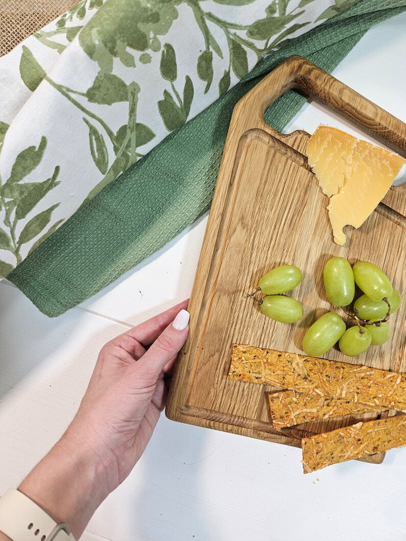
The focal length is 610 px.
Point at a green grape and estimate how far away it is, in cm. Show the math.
Pixel: (339, 282)
Edge pixels: (335, 257), (342, 305)
Span in pixels = sqrt((342 - 335)**2 + (305 - 257)**2) = 49 px
Real span ~ 3.0 cm
Depth = focal length * real span / span in pixels = 610 * 3.0 / 49 = 37.3 cm
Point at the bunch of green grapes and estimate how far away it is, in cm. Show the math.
Pixel: (360, 313)
Edge pixels: (317, 355), (376, 266)
Span in pixels = sqrt((376 - 317)**2 + (355 - 266)**2) = 107 px
Real span ~ 6.7 cm
Depth = focal length * real span / span in pixels = 610 * 6.7 / 107 = 38.2 cm
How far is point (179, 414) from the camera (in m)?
0.39
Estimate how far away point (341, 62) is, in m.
0.42
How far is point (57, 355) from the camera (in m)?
0.43
